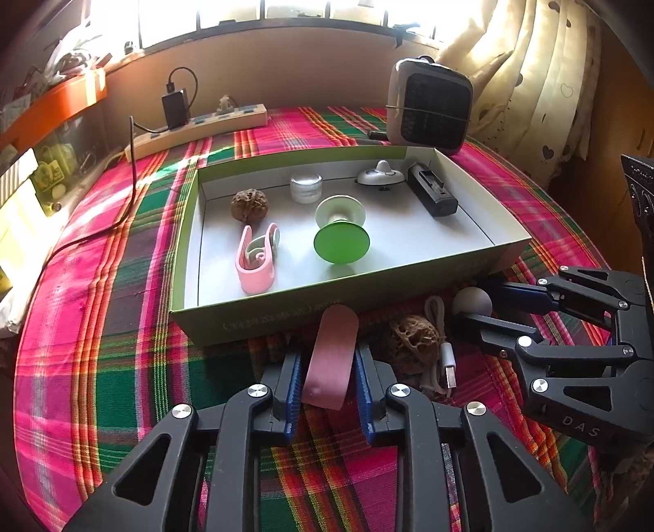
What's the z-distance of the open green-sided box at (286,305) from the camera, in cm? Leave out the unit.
11.1
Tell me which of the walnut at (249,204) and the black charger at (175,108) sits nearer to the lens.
walnut
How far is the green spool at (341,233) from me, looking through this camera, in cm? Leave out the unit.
14.2
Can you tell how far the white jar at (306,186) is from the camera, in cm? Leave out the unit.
19.0
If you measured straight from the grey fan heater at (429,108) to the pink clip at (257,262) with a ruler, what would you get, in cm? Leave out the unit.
28.4
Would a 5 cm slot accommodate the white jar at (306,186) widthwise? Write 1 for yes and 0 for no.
1
